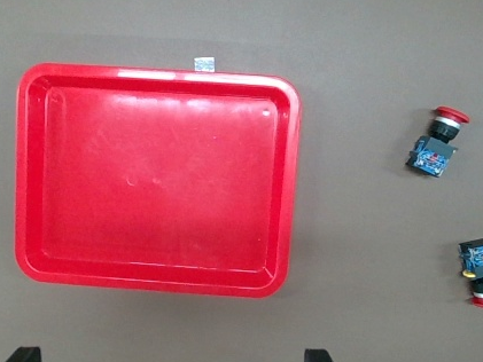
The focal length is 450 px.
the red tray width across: 13.2 in
